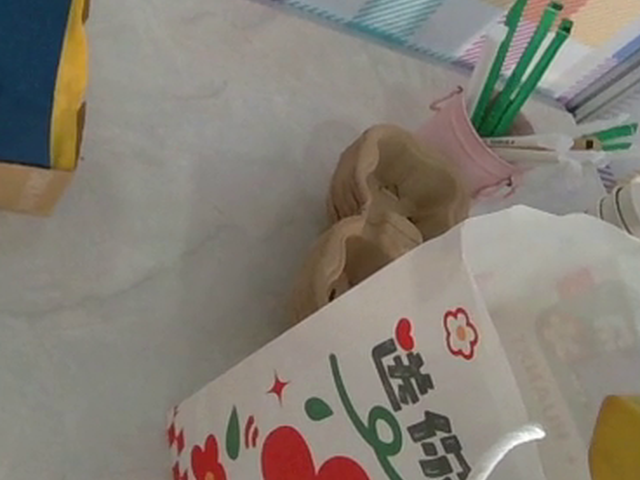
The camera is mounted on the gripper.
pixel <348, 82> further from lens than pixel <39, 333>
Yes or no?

yes

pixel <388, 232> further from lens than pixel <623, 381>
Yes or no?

yes

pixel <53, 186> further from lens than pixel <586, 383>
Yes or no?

yes

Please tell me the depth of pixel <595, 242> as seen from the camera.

29cm

